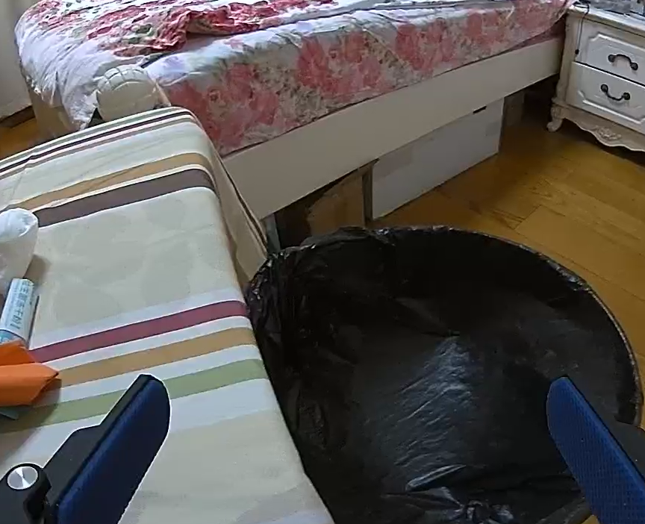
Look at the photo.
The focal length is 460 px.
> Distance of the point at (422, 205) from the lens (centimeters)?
136.8 centimeters
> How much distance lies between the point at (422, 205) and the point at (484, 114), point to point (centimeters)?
39.9 centimeters
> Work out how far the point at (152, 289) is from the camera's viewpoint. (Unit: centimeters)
25.5 centimeters
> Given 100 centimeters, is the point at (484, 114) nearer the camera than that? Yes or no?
No
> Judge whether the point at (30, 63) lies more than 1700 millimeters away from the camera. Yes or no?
No
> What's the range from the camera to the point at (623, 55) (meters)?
1.296 meters
